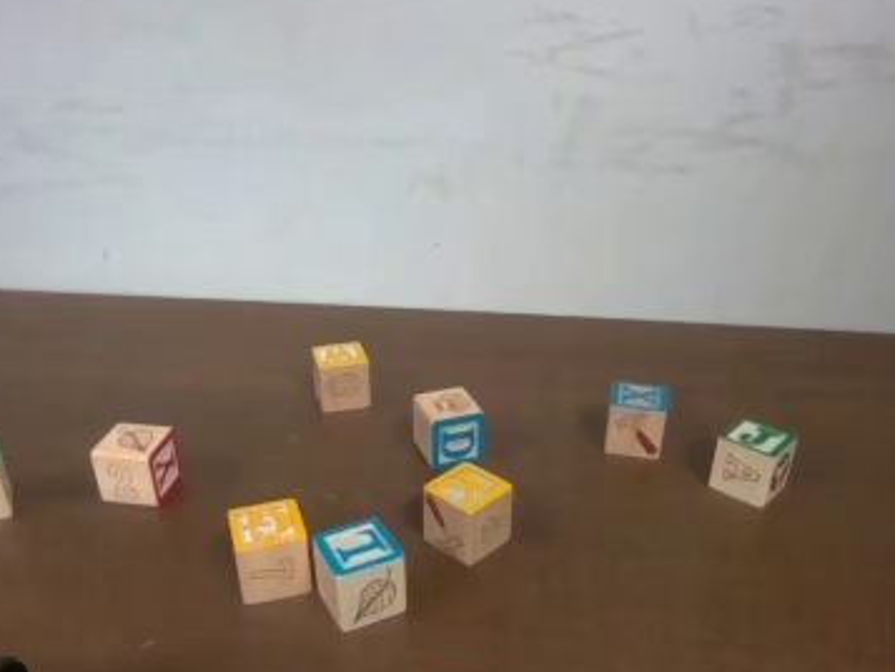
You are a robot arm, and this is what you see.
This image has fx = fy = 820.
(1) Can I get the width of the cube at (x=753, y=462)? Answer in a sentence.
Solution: The cube at (x=753, y=462) is roughly 1.5 inches across.
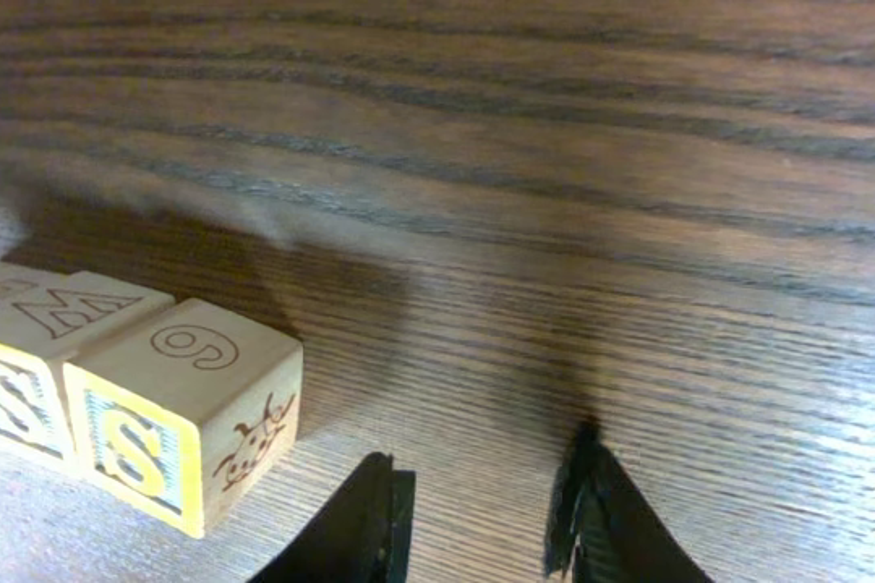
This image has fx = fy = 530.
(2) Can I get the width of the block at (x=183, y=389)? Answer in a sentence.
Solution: The block at (x=183, y=389) is roughly 1.7 inches across.
